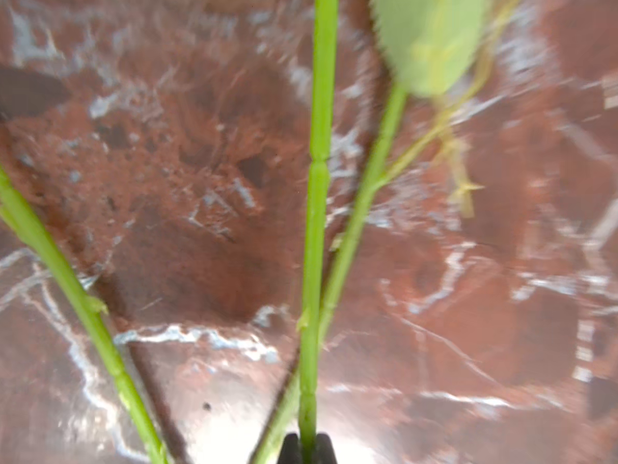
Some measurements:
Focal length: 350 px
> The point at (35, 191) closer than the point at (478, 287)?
Yes
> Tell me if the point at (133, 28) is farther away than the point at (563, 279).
No
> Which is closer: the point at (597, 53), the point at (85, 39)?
The point at (85, 39)
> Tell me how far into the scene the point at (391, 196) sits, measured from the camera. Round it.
12 centimeters
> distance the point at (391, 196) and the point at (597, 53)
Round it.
10 centimeters
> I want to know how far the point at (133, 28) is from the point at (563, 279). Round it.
18 centimeters
